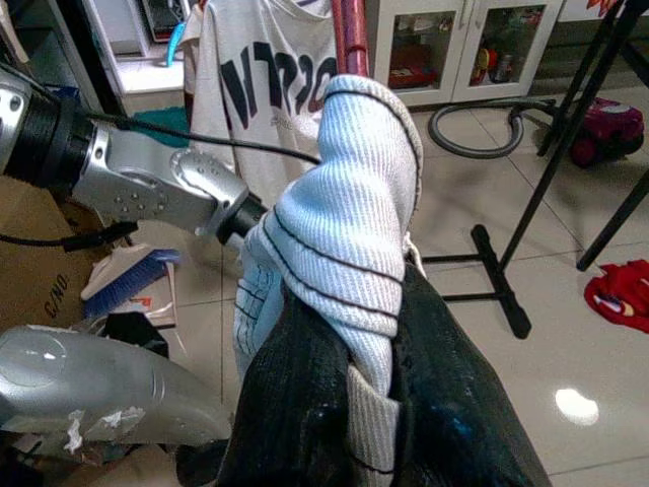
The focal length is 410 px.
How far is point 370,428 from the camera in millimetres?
60

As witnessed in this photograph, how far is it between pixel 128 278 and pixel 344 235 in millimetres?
1206

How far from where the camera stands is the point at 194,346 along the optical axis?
1082 millimetres

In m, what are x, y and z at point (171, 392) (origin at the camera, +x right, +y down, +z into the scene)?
(-0.189, 0.188, 0.509)

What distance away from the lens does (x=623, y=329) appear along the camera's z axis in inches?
42.20

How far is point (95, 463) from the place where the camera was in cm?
84.8

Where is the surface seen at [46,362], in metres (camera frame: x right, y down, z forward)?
(-0.257, 0.113, 0.379)

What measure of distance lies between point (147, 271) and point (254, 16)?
2.491ft

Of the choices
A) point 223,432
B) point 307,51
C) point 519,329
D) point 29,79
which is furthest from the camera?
point 519,329

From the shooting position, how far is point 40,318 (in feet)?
2.967

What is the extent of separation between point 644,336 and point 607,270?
200 millimetres

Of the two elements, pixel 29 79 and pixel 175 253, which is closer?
pixel 29 79

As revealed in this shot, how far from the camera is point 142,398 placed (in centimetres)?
46.5

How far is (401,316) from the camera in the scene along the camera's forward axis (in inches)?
2.68

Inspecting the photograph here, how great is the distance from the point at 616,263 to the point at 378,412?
1.440 metres

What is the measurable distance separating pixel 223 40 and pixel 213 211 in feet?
1.547

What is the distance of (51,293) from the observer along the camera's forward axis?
0.956m

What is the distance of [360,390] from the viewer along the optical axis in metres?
0.060

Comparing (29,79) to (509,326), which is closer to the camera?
(29,79)

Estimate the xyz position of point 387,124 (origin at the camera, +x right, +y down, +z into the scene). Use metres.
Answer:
(0.011, -0.020, 0.071)

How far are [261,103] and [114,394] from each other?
57.3 cm

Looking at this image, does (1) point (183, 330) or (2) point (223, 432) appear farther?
(1) point (183, 330)

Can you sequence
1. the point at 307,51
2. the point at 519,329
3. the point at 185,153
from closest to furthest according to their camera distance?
the point at 185,153 < the point at 307,51 < the point at 519,329
